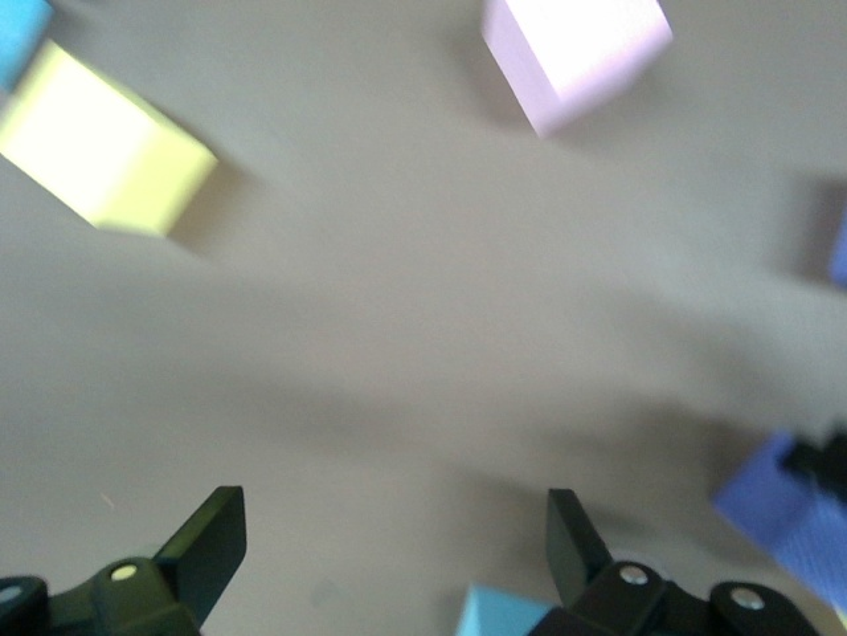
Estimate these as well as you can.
Q: The pink block at 565,53 is fixed in place; which horizontal direction should the yellow block at 81,133 be shifted to reach it?
A: right
Q: As seen in the picture, which way should the gripper move horizontally to make room between itself and the light blue block at 495,612?
A: left
Q: So the gripper's too far from the pink block at 565,53 — which way should it move in the image, up or down?
A: up
Q: Determine whether a 20 centimeters forward translation of the gripper moves the fingertips beyond the point level with the light blue block at 495,612. Write 1 for yes and 0 for no.
A: 1
Q: On screen, must the pink block at 565,53 move down or up to reach the light blue block at 495,612?
A: down
Q: To reach the light blue block at 495,612, which vertical direction in the picture must the yellow block at 81,133 travel?
A: down
